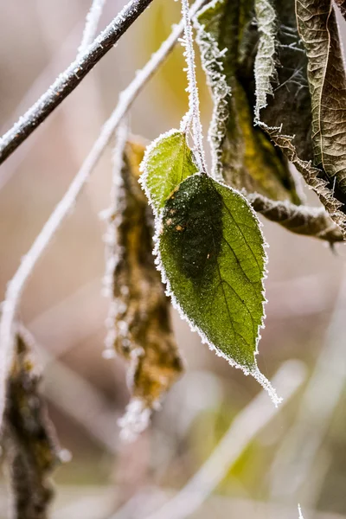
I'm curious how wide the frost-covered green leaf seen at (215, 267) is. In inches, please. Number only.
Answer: 1.0
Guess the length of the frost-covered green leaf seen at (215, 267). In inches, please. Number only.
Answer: 2.2
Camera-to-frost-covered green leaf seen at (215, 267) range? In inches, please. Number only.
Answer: 7.2
